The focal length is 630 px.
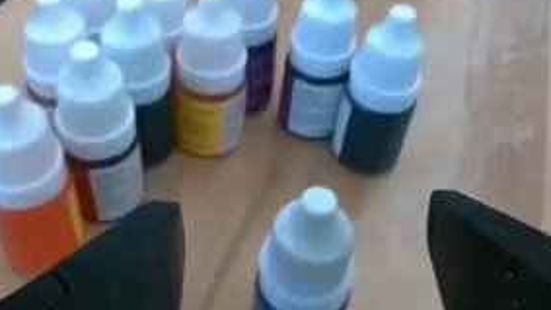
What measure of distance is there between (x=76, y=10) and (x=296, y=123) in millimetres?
67

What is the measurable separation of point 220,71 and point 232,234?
4.1cm

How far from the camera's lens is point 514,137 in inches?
7.54

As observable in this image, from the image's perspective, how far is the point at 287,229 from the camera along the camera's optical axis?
0.369 feet

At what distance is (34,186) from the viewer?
0.417 feet

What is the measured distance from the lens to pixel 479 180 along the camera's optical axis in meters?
0.18

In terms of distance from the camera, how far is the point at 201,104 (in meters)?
0.16

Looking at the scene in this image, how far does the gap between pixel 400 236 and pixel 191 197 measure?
0.05 metres

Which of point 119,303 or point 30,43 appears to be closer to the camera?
point 119,303

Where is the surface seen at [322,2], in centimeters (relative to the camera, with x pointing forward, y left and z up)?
(15.6, -1.2, 3.8)

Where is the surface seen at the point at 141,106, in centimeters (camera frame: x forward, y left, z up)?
(15.2, 3.3, 1.2)

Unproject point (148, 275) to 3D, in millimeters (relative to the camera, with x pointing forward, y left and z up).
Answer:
(80, 16, -15)

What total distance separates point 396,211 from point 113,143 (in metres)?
0.08

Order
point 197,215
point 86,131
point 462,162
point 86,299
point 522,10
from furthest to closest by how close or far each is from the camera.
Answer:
1. point 522,10
2. point 462,162
3. point 197,215
4. point 86,131
5. point 86,299

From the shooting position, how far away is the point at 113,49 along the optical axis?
14.3 cm

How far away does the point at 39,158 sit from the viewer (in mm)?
125

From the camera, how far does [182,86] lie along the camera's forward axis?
0.520 feet

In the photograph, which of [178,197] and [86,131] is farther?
[178,197]

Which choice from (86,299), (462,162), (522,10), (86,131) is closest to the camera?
(86,299)

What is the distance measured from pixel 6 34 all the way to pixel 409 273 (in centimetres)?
14.6

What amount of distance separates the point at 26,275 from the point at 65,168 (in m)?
0.03

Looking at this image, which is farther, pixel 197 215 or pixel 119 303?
pixel 197 215

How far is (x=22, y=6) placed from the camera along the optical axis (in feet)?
0.70
